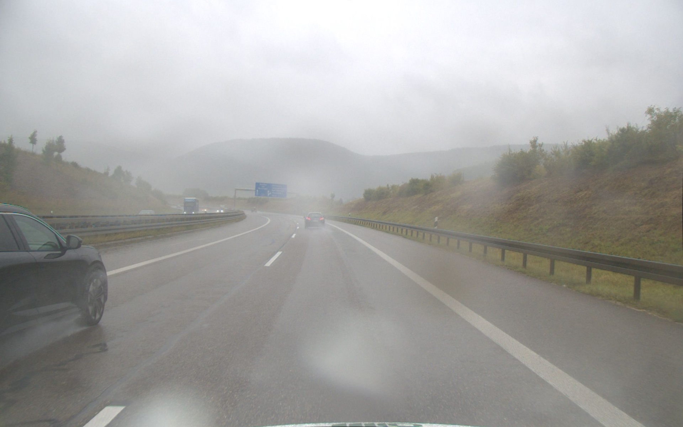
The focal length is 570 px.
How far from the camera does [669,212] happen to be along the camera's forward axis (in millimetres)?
18994

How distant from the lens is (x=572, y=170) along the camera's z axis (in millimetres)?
33831

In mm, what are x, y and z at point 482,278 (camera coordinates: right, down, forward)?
(3204, 1545, 13559)

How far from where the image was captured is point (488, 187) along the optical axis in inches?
1854

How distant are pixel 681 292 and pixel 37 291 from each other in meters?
13.3

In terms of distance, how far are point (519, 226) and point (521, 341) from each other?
2407 cm

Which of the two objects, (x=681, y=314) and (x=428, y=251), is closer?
(x=681, y=314)

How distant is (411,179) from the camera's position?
7916cm

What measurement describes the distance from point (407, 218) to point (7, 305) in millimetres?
54515

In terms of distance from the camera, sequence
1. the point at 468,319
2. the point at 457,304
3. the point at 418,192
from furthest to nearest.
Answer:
1. the point at 418,192
2. the point at 457,304
3. the point at 468,319

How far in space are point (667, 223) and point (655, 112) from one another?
33.3 ft

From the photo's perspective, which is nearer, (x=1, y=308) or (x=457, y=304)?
(x=1, y=308)

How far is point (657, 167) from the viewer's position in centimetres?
2460

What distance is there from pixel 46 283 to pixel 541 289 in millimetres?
9285

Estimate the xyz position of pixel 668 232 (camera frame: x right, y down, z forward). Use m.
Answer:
(9.90, 0.66, 17.67)

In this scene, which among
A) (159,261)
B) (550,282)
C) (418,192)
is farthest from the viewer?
(418,192)

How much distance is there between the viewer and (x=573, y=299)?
10222 mm

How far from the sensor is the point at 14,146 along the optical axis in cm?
7379

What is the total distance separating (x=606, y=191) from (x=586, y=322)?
1928 cm

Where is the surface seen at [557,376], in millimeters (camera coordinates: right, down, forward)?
(2035, 1533, 5549)

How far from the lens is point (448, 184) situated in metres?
64.5

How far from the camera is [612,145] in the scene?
2838 cm
